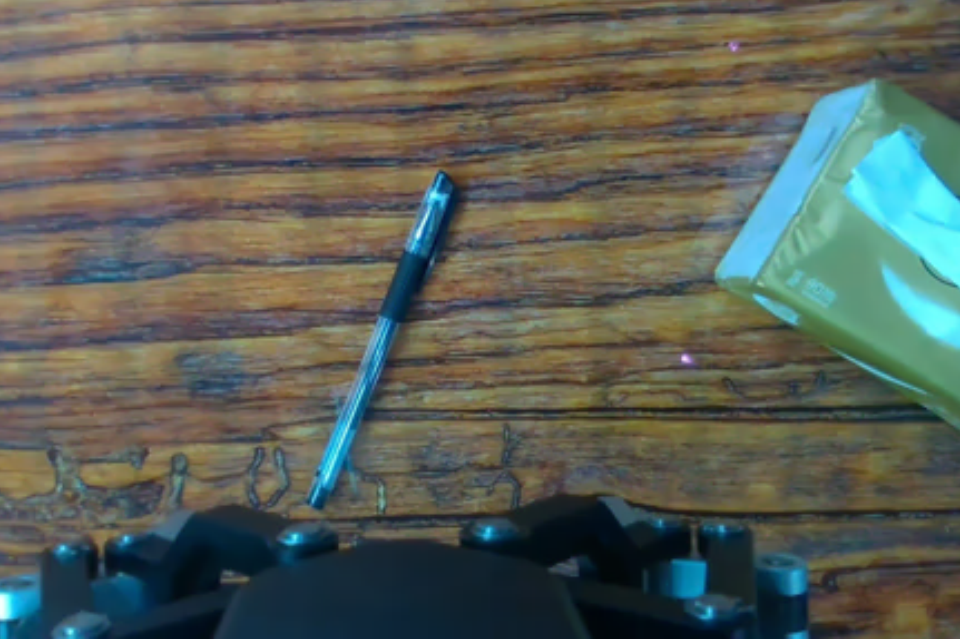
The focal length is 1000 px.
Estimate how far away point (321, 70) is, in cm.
42.3
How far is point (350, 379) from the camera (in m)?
0.42
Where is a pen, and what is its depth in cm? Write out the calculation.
Location: (437, 208)
Endpoints: (322, 505), (449, 178)
Span in pixels = sqrt((449 - 322)^2 + (505 - 178)^2) = 351 px
Real span ≈ 14.7 cm
Depth = focal length * real span / span in pixels = 1000 * 14.7 / 351 = 41.9 cm
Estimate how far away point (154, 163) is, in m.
0.42
